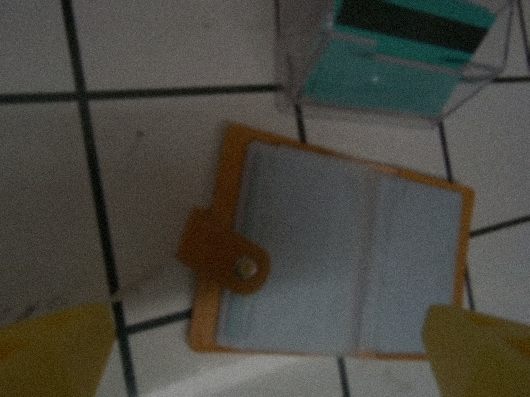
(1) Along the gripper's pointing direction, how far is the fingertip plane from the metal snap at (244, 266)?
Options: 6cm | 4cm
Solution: 4cm
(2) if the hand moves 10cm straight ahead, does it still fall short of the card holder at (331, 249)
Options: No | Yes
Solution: No
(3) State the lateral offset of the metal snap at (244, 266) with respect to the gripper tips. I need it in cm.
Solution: 1cm to the left
